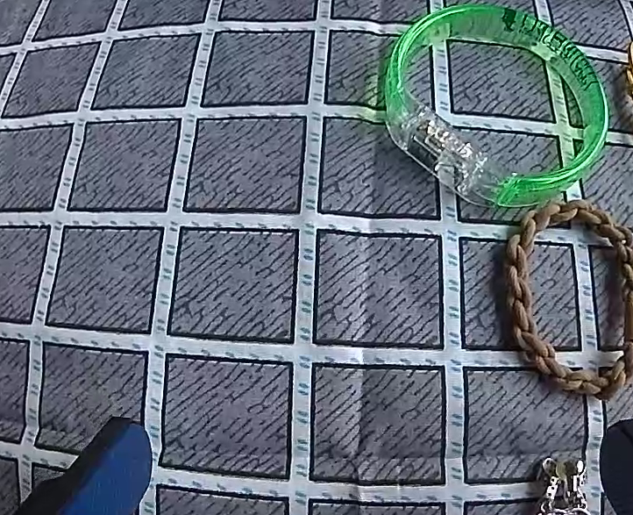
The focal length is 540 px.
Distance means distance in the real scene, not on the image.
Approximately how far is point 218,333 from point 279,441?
0.115 feet

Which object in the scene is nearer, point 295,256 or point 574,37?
point 295,256

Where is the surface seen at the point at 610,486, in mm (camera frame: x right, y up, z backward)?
(59, -47, -92)

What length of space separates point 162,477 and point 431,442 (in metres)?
0.076

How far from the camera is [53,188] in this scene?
6.79 inches

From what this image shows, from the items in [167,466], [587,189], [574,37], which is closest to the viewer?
[167,466]

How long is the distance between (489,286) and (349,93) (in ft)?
0.257

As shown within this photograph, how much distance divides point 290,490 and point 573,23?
0.197 metres

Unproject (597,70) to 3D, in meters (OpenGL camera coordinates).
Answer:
(0.105, 0.072, -0.177)

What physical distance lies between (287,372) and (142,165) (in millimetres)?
84

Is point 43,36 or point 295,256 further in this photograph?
point 43,36

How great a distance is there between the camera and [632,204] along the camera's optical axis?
15.9 centimetres

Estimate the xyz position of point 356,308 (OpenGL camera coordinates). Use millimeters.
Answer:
(11, -14, -154)

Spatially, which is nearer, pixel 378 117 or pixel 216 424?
pixel 216 424

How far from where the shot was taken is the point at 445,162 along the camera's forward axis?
0.513 feet

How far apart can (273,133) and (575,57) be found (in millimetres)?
109

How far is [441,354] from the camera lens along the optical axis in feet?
0.486

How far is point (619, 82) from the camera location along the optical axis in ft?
0.577

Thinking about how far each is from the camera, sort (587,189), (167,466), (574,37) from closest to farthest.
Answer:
(167,466)
(587,189)
(574,37)

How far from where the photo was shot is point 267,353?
0.151 meters

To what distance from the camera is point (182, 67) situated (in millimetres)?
185

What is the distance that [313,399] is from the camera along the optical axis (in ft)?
0.481

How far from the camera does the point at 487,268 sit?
15.6 cm
